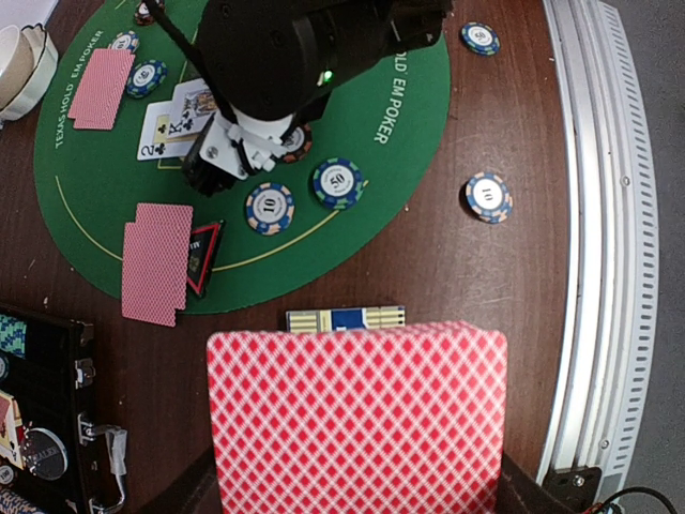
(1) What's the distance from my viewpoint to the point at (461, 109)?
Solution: About 30.5 centimetres
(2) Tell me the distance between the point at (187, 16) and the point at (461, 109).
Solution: About 32.0 centimetres
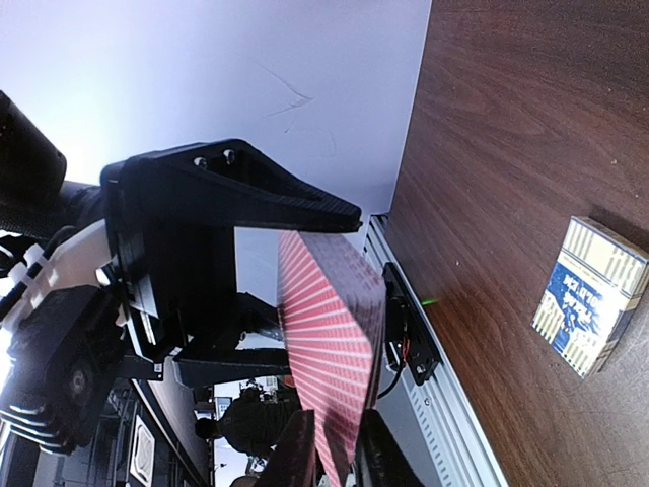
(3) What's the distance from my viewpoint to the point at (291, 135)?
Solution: About 52.4 centimetres
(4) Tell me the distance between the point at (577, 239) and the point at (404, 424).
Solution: About 41.3 centimetres
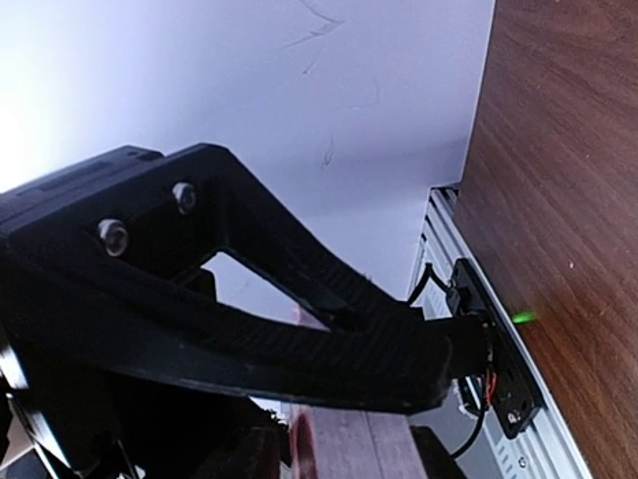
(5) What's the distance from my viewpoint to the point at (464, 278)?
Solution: About 48.4 centimetres
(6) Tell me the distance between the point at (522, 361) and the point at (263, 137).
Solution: About 35.8 centimetres
